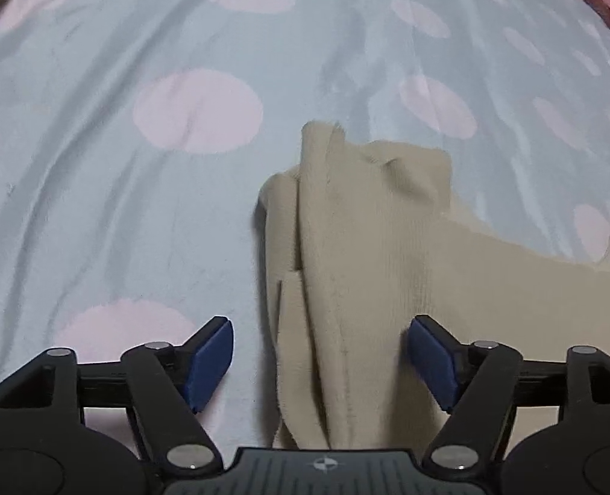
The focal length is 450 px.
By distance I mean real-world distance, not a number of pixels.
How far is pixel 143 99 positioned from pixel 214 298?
12.4 centimetres

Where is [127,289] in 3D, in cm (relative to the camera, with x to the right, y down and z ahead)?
(-7.6, 1.9, 18.1)

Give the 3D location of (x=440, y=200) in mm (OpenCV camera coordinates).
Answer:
(81, -28, 260)

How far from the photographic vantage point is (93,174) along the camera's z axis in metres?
0.200

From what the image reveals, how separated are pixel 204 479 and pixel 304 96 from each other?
256 mm

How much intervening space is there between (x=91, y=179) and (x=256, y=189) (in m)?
0.084

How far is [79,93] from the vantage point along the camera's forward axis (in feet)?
0.717

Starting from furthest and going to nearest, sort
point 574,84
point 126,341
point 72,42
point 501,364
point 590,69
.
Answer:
point 590,69, point 574,84, point 72,42, point 126,341, point 501,364

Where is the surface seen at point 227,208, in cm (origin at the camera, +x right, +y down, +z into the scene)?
(-3.8, -1.9, 21.7)

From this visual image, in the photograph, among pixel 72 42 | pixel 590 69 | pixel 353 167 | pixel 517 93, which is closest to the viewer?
pixel 353 167

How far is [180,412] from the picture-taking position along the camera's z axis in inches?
2.96

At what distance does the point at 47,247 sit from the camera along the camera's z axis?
0.175m

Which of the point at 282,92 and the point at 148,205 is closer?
the point at 148,205

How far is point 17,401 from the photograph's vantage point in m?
0.074

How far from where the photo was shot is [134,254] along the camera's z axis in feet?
0.621

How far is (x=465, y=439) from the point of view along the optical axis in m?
0.065

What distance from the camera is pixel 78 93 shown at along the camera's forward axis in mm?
218

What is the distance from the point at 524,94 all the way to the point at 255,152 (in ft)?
1.057

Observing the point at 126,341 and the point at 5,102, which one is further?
the point at 5,102

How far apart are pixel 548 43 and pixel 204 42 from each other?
52.9cm

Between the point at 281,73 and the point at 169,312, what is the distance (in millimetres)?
180

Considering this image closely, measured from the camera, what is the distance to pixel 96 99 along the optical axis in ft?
0.724

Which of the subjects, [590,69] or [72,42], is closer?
[72,42]
